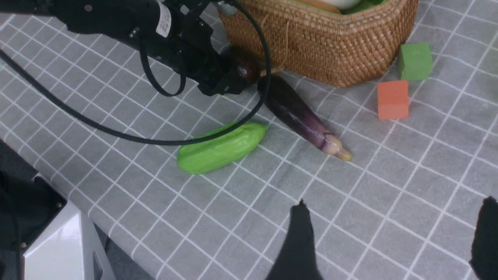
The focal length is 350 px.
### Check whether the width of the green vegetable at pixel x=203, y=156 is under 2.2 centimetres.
no

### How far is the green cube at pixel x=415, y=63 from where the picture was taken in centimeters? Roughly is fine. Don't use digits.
forty-five centimetres

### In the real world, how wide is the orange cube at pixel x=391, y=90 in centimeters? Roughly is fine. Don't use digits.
four centimetres

